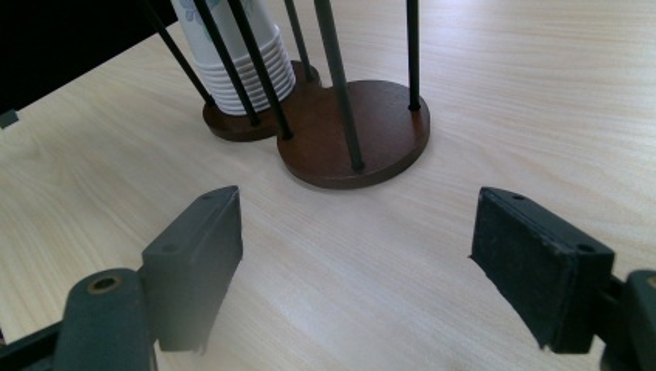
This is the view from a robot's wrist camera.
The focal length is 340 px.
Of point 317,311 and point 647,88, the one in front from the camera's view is point 317,311.
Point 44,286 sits twenty-one centimetres from the camera.
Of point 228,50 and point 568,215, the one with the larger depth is point 228,50.
